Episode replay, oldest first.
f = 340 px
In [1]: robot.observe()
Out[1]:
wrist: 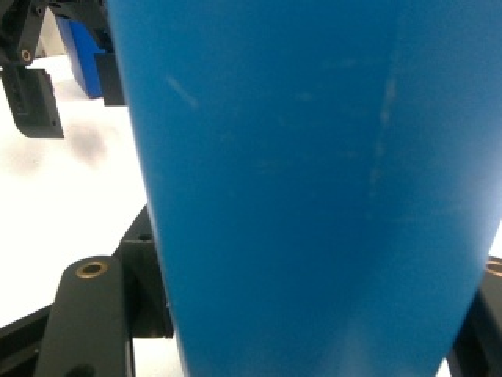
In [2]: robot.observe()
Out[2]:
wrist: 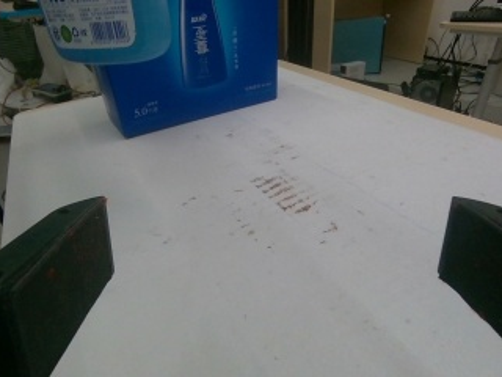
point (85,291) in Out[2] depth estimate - 77 millimetres
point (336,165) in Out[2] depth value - 403 millimetres
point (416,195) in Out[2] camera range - 344 millimetres
